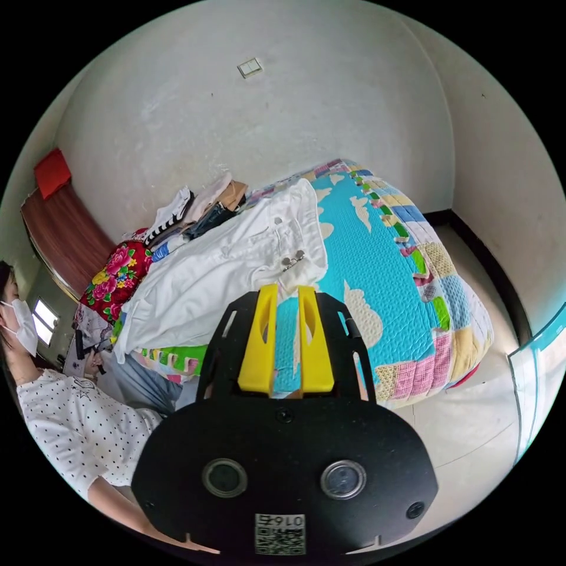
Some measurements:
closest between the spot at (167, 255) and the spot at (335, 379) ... The spot at (335, 379).
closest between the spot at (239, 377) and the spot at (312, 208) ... The spot at (239, 377).
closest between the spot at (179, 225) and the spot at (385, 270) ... The spot at (385, 270).
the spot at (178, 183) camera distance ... 103.5 cm.
